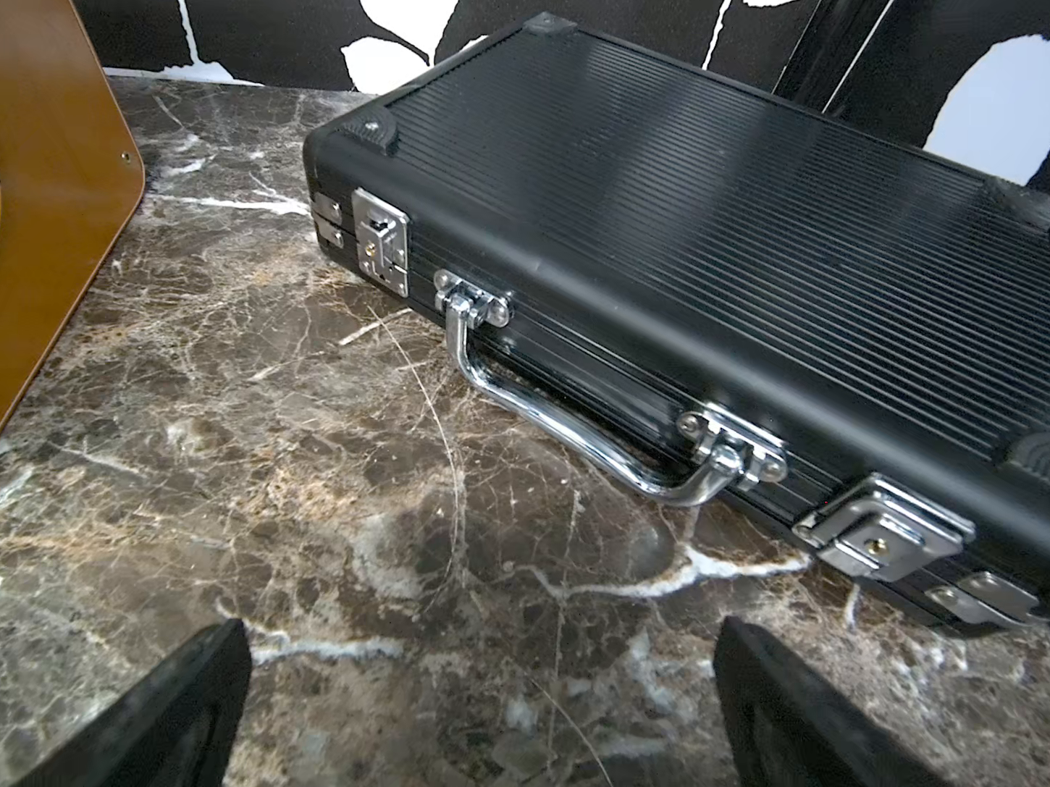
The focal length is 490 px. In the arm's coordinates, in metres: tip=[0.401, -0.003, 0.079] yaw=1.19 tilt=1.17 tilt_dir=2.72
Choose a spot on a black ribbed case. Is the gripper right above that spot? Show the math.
Black ribbed case: at (754, 260)
Going straight down, the gripper lands at: (459, 700)
Error right in the picture ≈ 0.103 m
Error up in the picture ≈ 0.122 m
Picture right, in the arm's axes = (cos(yaw), sin(yaw)) = (cos(1.19), sin(1.19)) = (0.372, 0.928)
Picture up, in the arm's axes = (-sin(yaw), cos(yaw)) = (-0.928, 0.372)
Move = error right × picture right + error up × picture up = 0.103 × (0.372, 0.928) + 0.122 × (-0.928, 0.372) = (-0.075, 0.141) m
Target = tip + move = (0.401, -0.003) + (-0.075, 0.141) = (0.326, 0.138) m
Length of the move = √((-0.075)² + 0.141²) = 0.160 m
Lined up (within 0.02 m)? 0.160 ≥ 0.02, so no
